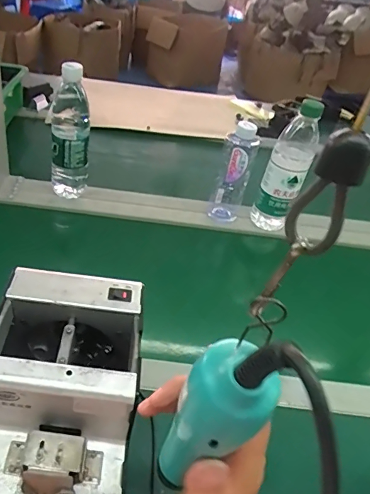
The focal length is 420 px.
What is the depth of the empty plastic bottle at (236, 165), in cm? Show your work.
Opposite edges: (249, 121), (218, 221)
Physical size ≈ 18.2 cm
Apparent size = sqrt((249 - 218)^2 + (221 - 121)^2) = 105 px
Distance from the camera = focal length * physical size / apparent size = 420 * 18.2 / 105 = 72.8 cm
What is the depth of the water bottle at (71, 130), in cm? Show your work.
Opposite edges: (64, 61), (74, 198)
Physical size ≈ 23.6 cm
Apparent size = sqrt((74 - 64)^2 + (198 - 61)^2) = 137 px
Distance from the camera = focal length * physical size / apparent size = 420 * 23.6 / 137 = 72.4 cm
